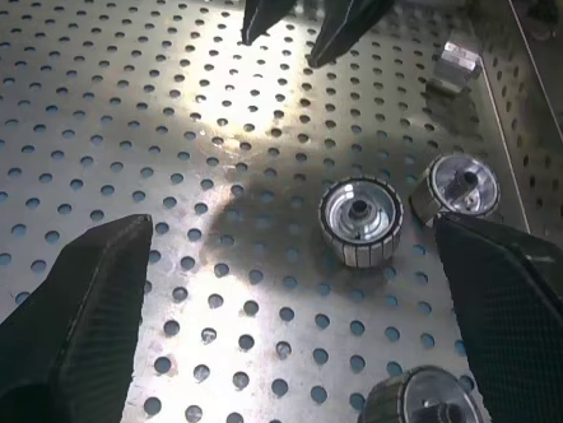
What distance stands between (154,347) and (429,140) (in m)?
0.19

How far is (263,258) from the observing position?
225 millimetres

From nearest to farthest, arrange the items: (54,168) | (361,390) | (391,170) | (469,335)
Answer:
(469,335) → (361,390) → (54,168) → (391,170)

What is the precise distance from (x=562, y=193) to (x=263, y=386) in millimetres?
177

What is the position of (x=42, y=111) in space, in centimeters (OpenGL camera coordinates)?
(-12.5, 5.2, -25.0)

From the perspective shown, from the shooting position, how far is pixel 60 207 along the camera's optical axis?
0.22 m

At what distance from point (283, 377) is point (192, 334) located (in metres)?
0.04

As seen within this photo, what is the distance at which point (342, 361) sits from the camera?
0.20 m

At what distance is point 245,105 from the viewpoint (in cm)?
28.1

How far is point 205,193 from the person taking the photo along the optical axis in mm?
240

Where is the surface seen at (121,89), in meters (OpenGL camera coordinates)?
(-0.089, 0.068, -0.269)

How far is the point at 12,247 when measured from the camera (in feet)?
0.67

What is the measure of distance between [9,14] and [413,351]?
29.5cm

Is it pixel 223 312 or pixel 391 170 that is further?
pixel 391 170

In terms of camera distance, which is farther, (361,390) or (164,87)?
(164,87)

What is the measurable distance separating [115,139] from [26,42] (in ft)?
0.31

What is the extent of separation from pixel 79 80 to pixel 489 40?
275 mm

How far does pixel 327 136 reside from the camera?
277 millimetres

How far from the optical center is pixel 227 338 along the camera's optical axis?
202 mm

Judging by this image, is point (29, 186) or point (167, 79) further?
point (167, 79)

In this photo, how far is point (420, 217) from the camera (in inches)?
9.99

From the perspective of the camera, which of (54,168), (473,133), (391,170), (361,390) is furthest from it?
(473,133)

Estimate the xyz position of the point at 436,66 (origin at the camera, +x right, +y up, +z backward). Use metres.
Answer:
(0.094, 0.089, -0.311)
